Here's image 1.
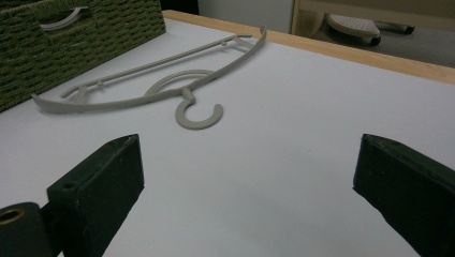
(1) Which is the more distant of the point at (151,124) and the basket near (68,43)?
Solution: the basket near (68,43)
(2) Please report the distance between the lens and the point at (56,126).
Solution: 32.1 cm
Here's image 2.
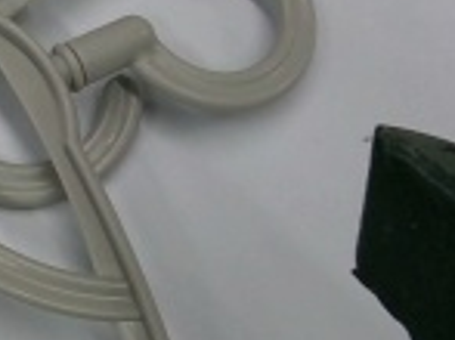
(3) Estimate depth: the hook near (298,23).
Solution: 20.4 cm
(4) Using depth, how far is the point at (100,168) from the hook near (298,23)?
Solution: 7.4 cm
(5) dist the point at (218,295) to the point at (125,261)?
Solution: 2.7 cm
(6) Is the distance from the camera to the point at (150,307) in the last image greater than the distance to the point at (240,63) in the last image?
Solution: no
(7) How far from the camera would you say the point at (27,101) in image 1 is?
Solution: 37.1 cm
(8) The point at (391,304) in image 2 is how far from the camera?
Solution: 10.1 cm
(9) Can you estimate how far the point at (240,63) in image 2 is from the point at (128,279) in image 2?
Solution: 7.4 cm
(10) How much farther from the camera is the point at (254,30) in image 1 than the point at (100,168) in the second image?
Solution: 37.1 cm
